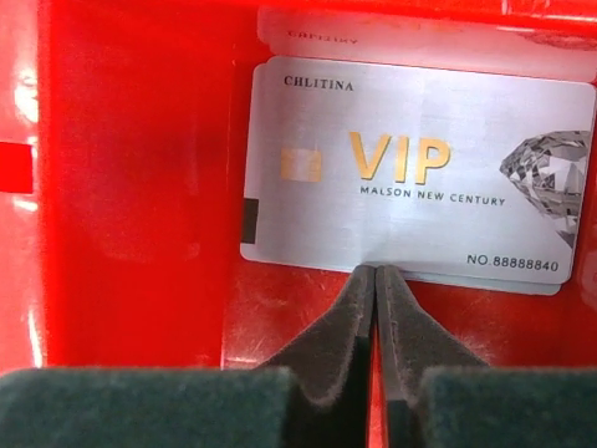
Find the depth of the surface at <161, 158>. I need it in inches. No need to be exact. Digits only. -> 4
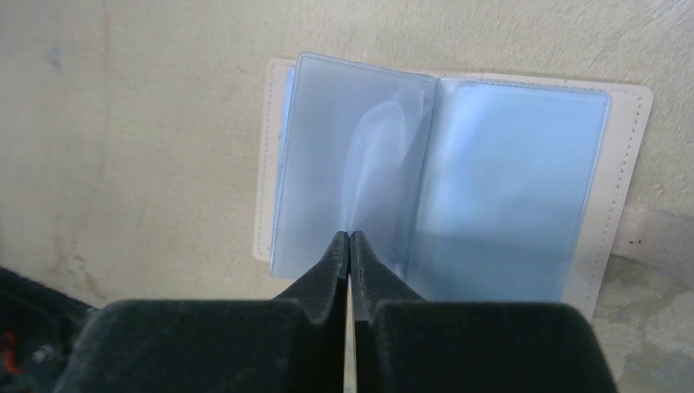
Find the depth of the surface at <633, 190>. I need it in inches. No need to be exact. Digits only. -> 5
